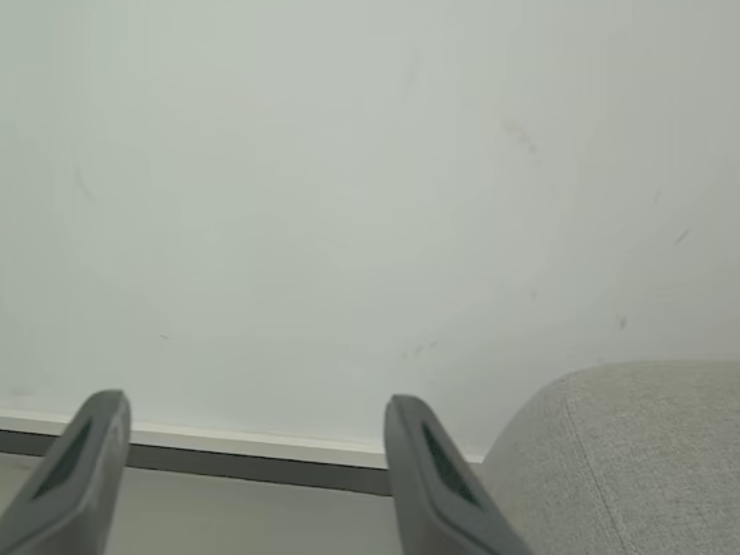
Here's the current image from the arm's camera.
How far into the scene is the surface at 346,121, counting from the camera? 0.632 metres
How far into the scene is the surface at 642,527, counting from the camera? 0.322 metres
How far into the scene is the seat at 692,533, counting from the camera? 0.310 metres
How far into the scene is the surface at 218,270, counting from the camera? 0.692 metres
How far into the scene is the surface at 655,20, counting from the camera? 0.597 metres
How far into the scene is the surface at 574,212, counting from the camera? 0.660 metres
